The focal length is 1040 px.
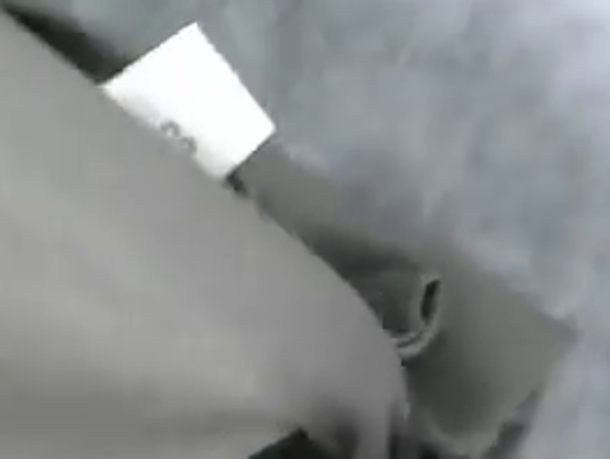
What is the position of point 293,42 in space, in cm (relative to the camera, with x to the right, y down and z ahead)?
(-0.2, -3.1, 17.8)

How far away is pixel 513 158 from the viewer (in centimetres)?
18.3

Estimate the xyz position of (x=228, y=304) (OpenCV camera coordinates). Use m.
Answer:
(-0.011, 0.011, 0.154)

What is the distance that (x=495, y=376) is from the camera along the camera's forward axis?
0.182 meters

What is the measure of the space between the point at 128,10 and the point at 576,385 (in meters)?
0.103

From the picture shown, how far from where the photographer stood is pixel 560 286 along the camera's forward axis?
0.188 metres

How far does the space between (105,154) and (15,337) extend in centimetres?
3.0

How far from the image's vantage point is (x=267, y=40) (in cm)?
17.8

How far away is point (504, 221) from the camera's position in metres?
0.185

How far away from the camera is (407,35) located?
0.584 ft

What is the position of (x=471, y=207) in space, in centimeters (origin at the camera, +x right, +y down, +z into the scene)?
(3.0, -0.4, 18.4)

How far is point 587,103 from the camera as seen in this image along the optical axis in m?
0.181

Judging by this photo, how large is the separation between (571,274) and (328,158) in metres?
0.049

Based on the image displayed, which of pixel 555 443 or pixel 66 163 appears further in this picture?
pixel 555 443

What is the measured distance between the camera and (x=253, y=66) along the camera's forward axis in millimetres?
179

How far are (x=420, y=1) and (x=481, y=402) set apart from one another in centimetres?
7.0

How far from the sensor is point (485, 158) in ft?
0.599

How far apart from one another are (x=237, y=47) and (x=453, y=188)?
0.143 feet
